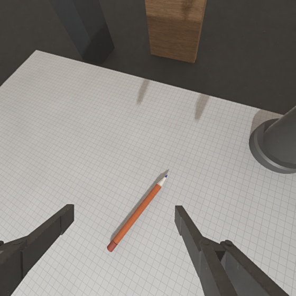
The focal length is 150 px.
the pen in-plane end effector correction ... right: 0.7 centimetres; down: 4.1 centimetres
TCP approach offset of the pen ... 7.1 centimetres
